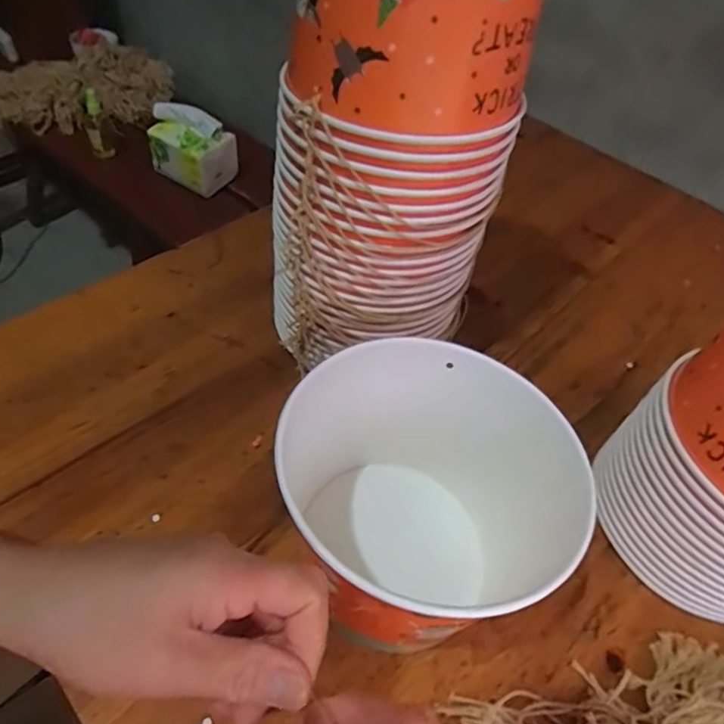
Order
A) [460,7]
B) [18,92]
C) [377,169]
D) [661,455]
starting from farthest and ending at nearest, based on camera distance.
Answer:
[18,92]
[661,455]
[377,169]
[460,7]

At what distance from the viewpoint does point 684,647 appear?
38.8 cm

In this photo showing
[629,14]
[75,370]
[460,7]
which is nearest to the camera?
[460,7]

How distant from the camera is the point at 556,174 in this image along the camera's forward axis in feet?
2.525

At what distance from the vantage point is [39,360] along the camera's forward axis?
1.529 ft

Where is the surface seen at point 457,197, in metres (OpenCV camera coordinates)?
(0.061, -0.107, 0.371)

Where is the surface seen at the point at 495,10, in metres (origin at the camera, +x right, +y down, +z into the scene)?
(0.069, -0.183, 0.299)

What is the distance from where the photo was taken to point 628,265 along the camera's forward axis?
66.3 centimetres

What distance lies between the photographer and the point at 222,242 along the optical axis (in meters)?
0.585

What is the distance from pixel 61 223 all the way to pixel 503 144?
1513mm

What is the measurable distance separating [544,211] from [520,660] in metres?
0.512

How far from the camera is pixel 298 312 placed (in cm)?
45.0

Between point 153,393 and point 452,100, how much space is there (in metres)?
0.319

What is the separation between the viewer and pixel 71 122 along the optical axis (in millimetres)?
1069

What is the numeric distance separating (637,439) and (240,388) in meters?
0.306

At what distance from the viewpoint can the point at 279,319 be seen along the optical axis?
1.713 feet

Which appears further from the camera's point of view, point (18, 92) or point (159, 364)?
point (18, 92)

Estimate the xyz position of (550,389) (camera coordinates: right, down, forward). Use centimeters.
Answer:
(16.9, 2.5, 52.8)

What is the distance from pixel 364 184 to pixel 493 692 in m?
0.326

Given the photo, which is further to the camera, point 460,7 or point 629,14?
point 629,14

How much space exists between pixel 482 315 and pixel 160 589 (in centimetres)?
43.2

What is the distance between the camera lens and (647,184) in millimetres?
780

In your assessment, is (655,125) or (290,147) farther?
(655,125)
